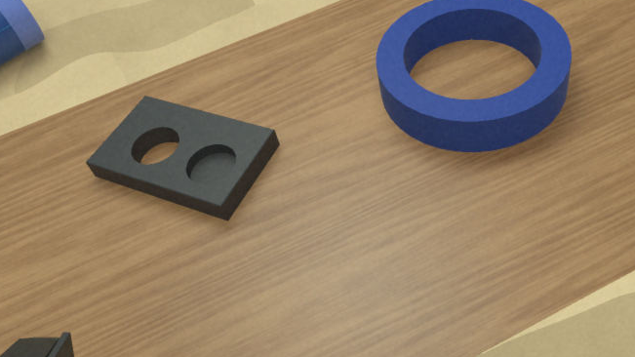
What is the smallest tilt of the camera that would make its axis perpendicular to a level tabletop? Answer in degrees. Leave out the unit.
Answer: 40
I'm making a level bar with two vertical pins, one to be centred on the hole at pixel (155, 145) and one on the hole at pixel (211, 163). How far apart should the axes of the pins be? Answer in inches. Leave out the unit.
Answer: 1.5
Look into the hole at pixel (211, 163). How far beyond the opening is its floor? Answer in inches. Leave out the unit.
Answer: 0.3
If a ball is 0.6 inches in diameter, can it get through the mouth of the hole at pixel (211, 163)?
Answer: Yes
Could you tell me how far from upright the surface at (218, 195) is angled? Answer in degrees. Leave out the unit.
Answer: 90
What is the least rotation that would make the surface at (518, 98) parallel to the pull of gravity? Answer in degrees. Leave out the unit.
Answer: 90
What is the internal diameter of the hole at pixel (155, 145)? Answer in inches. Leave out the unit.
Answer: 1.1
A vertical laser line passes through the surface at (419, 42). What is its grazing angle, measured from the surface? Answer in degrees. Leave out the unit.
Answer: 0
